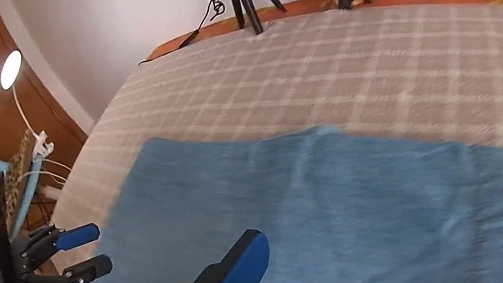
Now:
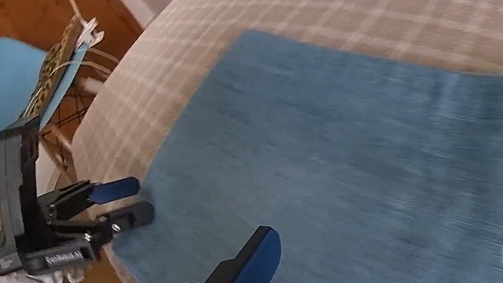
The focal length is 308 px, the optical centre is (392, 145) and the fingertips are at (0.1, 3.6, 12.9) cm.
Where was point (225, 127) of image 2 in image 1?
[142, 206]
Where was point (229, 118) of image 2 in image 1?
[144, 200]
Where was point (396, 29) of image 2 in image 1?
[237, 116]
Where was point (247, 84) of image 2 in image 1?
[152, 176]
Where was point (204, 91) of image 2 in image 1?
[128, 184]
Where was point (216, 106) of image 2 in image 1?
[136, 193]
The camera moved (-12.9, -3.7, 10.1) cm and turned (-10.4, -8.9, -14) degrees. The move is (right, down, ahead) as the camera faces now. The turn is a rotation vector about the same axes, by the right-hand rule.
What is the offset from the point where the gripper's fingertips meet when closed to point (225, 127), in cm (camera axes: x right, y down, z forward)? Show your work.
Same point in image 1: (142, 206)
Lens distortion: too large to triangulate
Depth by eye ≈ 23.0 cm
Right of the camera ≈ -14.1 cm
Down from the camera ≈ -1.5 cm
Offset = (right, down, depth) − fingertips = (-14.1, -1.5, 23.0) − (0.1, 3.6, 12.9) = (-14.2, -5.1, 10.1) cm
If I closed now, would that point be between the fingertips? no
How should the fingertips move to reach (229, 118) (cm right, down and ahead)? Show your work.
Same point in image 1: (144, 200)
Lens distortion: significant, but it mostly cancels in the depth
With the camera's turn undone = (144, 200) rotated by (10.4, 8.9, 14) degrees = (215, 92)
Shift in y = 92 − 118 = -26 px
Pixels from centre = 92 − 145 = -53 px
Depth = (focal length × move down − pixels from centre × move ahead) ÷ shift = (308 × (-3.7) − (-53) × 10.1) ÷ (-26) = (-1139.6 − (-535.3)) ÷ (-26) = -604.3 ÷ (-26) = 23.2 cm
Right of the camera ≈ -13.7 cm
Down from the camera ≈ -2.3 cm
Offset = (right, down, depth) − fingertips = (-13.7, -2.3, 23.2) − (0.1, 3.6, 12.9) = (-13.8, -5.9, 10.3) cm
If I closed now, would that point be between the fingertips? no
